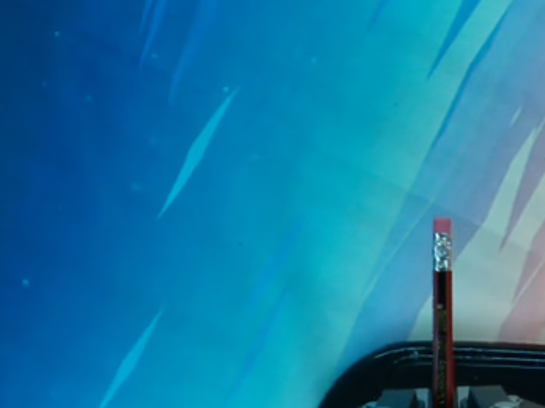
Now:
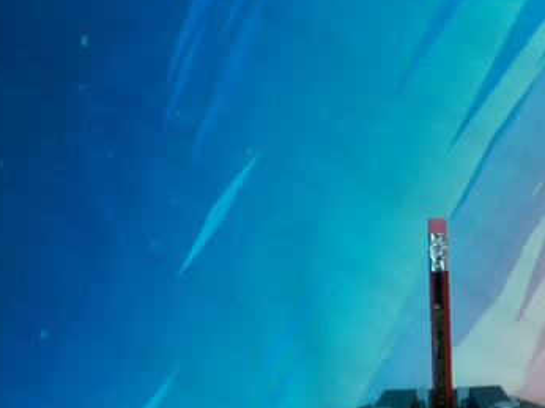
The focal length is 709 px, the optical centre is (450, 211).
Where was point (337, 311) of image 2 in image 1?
[321, 247]
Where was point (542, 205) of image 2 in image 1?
[521, 132]
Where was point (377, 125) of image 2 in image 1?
[353, 59]
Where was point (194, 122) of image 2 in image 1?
[170, 63]
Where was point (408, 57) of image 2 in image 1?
out of view
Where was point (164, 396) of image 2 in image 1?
[150, 341]
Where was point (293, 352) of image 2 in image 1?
[279, 290]
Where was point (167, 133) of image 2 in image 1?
[144, 75]
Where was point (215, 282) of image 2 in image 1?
[197, 223]
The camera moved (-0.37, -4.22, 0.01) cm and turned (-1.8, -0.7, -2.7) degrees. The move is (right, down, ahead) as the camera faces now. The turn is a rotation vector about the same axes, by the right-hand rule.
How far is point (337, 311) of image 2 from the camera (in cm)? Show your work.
In image 1: (321, 247)
Lens distortion: small
With the camera's turn undone = (321, 247) rotated by (1.8, 0.7, 2.7) degrees = (329, 219)
Disparity in y = 219 − 311 = -92 px
Pixels from centre = 219 − 211 = 8 px
Depth = (focal length × move down − pixels from centre × move ahead) ÷ disparity = (709 × (-4.22) − 8 × 0.01) ÷ (-92) = (-2991.98 − 0.08) ÷ (-92) = -2992.06 ÷ (-92) = 32.5 cm
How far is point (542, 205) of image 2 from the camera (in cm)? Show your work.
In image 1: (521, 132)
Lens distortion: small
With the camera's turn undone = (521, 132) rotated by (1.8, 0.7, 2.7) degrees = (534, 113)
Disparity in y = 113 − 205 = -92 px
Pixels from centre = 113 − 211 = -98 px
Depth = (focal length × move down − pixels from centre × move ahead) ÷ disparity = (709 × (-4.22) − (-98) × 0.01) ÷ (-92) = (-2991.98 − (-0.98)) ÷ (-92) = -2991 ÷ (-92) = 32.5 cm
